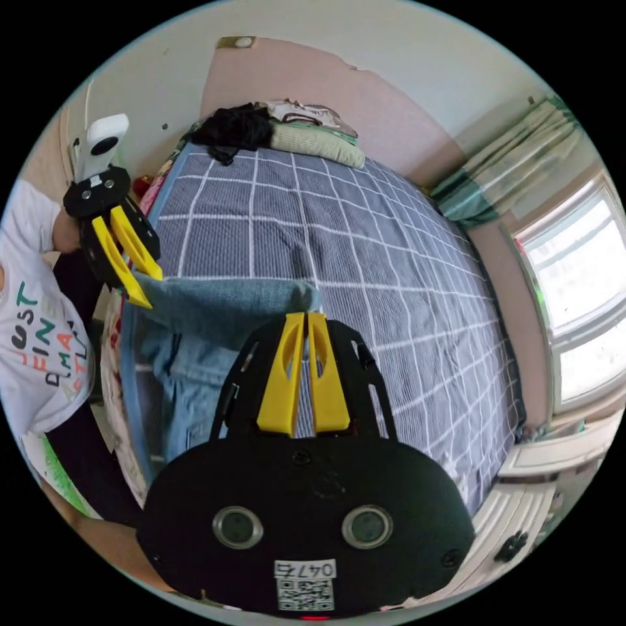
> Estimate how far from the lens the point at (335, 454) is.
I'd estimate 0.045 m.
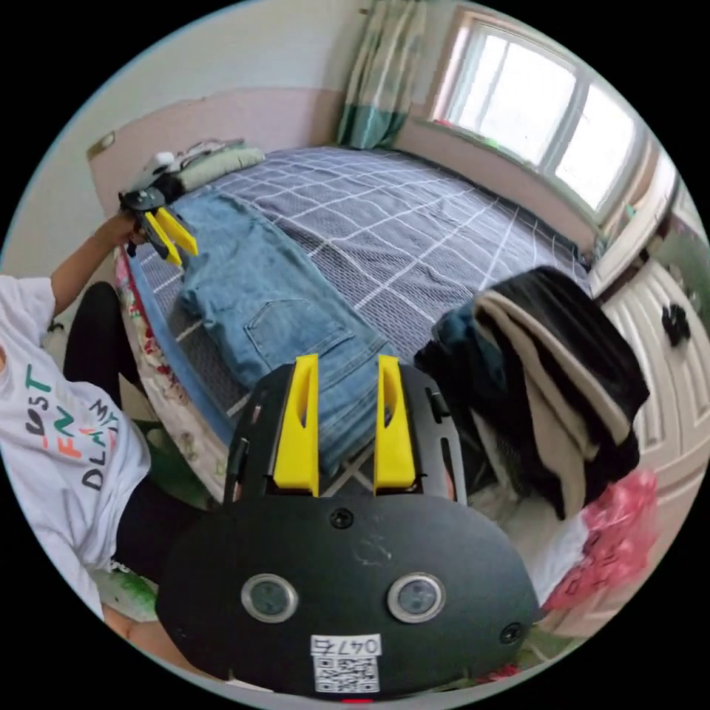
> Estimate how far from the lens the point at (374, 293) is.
I'd estimate 0.397 m.
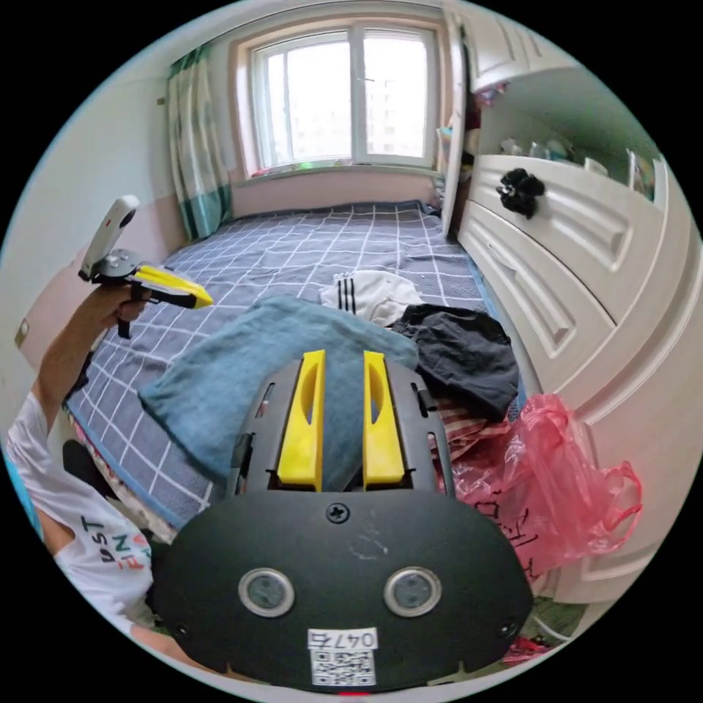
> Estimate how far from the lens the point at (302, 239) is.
I'd estimate 1.049 m.
